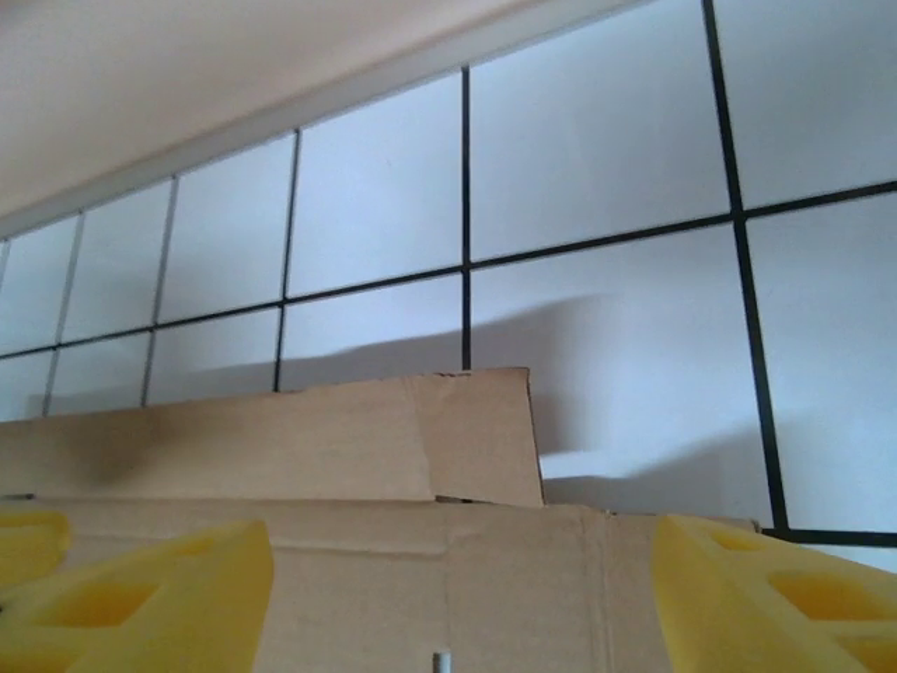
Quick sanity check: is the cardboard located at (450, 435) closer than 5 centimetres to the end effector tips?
no
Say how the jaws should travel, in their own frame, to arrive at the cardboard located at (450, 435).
left 0.2 centimetres, down 5.2 centimetres, forward 10.4 centimetres
